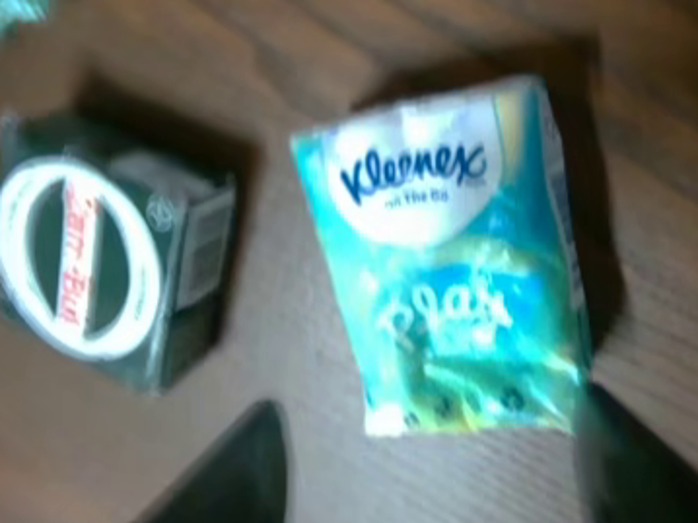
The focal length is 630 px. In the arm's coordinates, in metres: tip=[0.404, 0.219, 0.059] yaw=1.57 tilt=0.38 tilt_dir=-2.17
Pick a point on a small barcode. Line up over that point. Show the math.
Small barcode: at (209, 230)
Spot straight below the gripper: (474, 346)
Error right in the image ≈ -0.076 m
Error up in the image ≈ 0.015 m
Image right, in the arm's axes = (cos(yaw), sin(yaw)) = (cos(1.57), sin(1.57)) = (0.001, 1.000)
Image up, in the arm's axes = (-sin(yaw), cos(yaw)) = (-1.000, 0.001)
Move = error right × image right + error up × image up = -0.076 × (0.001, 1.000) + 0.015 × (-1.000, 0.001) = (-0.015, -0.076) m
Goal = tip + move = (0.404, 0.219) + (-0.015, -0.076) = (0.389, 0.143) m
Distance to move = √((-0.015)² + (-0.076)²) = 0.077 m
Lined up before moving (within 0.02 m)? 0.077 ≥ 0.02, so no
